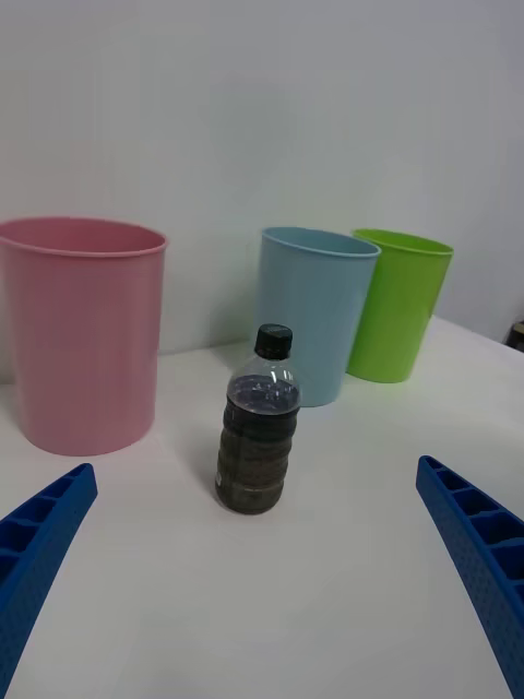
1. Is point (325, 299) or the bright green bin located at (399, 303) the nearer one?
Point (325, 299), by the look of it.
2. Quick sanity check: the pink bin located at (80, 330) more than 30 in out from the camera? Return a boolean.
False
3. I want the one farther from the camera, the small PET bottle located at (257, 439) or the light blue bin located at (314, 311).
The light blue bin is more distant.
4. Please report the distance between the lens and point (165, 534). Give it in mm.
That's 381 mm.
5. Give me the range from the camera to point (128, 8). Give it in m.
Point (128, 8) sits about 0.469 m away.
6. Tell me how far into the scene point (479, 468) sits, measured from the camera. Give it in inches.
About 20.6 in.
